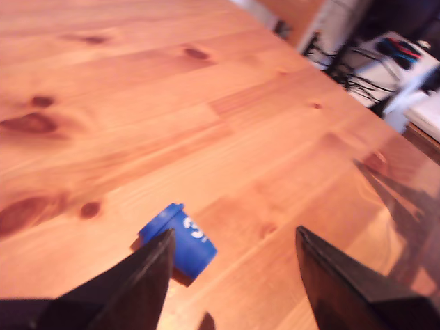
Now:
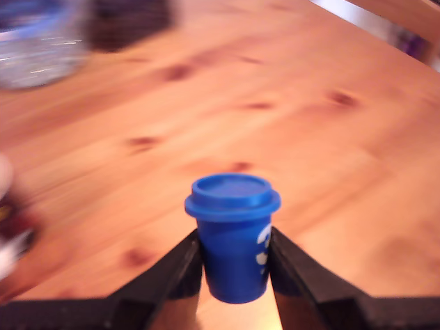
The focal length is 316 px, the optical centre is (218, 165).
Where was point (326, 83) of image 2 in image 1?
[179, 34]
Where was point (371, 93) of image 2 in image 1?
[225, 54]
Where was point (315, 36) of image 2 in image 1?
out of view
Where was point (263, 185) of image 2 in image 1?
moved
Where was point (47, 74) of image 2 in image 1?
out of view
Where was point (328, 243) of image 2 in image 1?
[138, 201]
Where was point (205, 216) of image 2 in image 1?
moved
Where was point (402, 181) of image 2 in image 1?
[241, 140]
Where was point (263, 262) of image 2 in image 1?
moved
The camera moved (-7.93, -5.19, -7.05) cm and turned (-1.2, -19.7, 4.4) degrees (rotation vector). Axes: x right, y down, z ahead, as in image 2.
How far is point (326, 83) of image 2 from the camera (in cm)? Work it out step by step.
In image 1: (179, 34)
Lens distortion: small
With the camera's turn undone = (179, 34) rotated by (1.2, 19.7, -4.4) degrees = (278, 24)
Shift in y = 24 - 83 = -59 px
Pixels from centre = 24 - 165 = -141 px
Depth = (focal length × move down - pixels from centre × move ahead) / shift = (316 × (-5.19) - (-141) × (-7.05)) / (-59) = (-1640.04 - 994.05) / (-59) = -2634.09 / (-59) = 44.6 cm
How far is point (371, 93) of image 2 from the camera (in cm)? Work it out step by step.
In image 1: (225, 54)
Lens distortion: small
With the camera's turn undone = (225, 54) rotated by (1.2, 19.7, -4.4) degrees = (330, 34)
Shift in y = 34 - 93 = -59 px
Pixels from centre = 34 - 165 = -131 px
Depth = (focal length × move down - pixels from centre × move ahead) / shift = (316 × (-5.19) - (-131) × (-7.05)) / (-59) = (-1640.04 - 923.55) / (-59) = -2563.59 / (-59) = 43.5 cm
